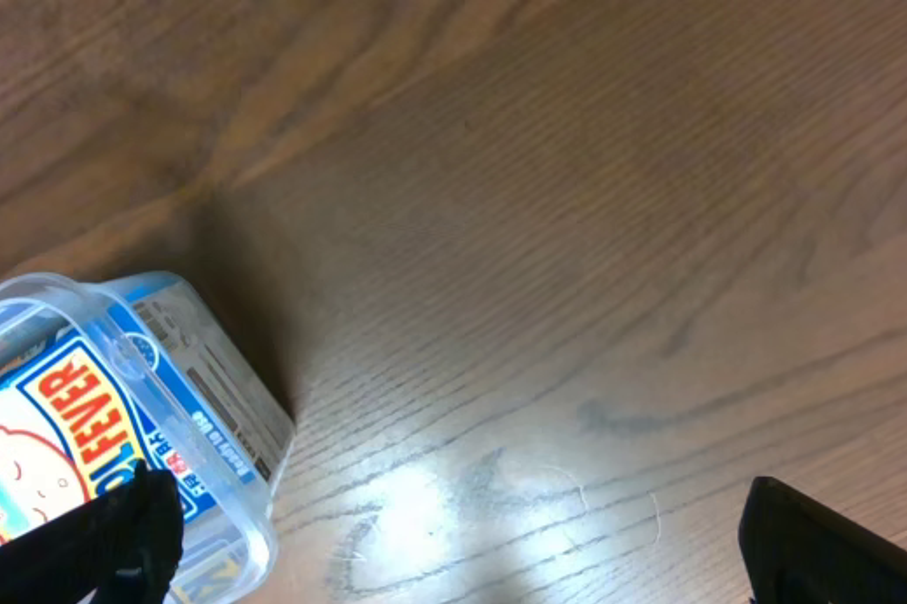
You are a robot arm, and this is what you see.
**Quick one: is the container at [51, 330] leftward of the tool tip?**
Yes

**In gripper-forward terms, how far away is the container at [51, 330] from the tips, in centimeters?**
The container at [51, 330]: 13.8 cm.

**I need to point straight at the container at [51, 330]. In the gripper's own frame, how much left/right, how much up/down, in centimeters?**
It's 17.2 cm left and 3.4 cm down in the gripper's frame.

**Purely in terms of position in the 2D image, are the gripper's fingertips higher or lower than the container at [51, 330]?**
The gripper's fingertips are lower in the 2D image.

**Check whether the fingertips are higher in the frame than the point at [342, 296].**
No.

